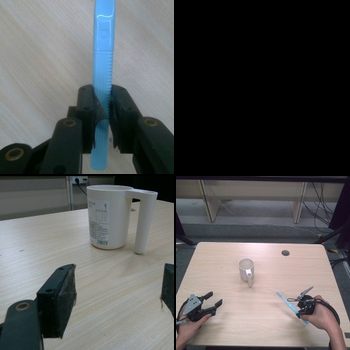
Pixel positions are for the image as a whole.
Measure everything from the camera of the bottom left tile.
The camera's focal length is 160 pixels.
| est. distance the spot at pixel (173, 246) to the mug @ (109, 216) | 0.143 meters |
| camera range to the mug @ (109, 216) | 0.238 meters |
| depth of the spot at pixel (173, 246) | 0.280 meters |
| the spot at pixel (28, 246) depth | 0.294 meters |
